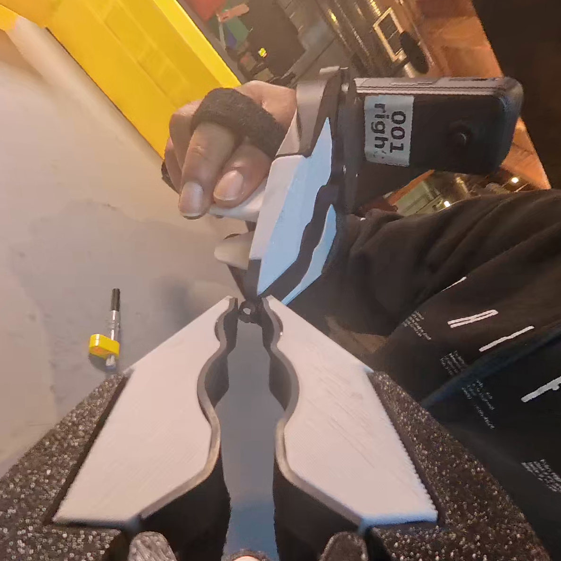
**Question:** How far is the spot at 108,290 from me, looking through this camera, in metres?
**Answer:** 0.226 m

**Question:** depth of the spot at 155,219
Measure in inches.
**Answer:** 13.4 in

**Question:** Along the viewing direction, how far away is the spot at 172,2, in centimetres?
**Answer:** 58.1 cm

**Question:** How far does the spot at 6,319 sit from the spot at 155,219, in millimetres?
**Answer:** 194 mm

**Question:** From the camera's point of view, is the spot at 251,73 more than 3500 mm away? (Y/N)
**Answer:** Y

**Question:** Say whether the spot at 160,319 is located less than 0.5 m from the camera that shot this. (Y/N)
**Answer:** Y

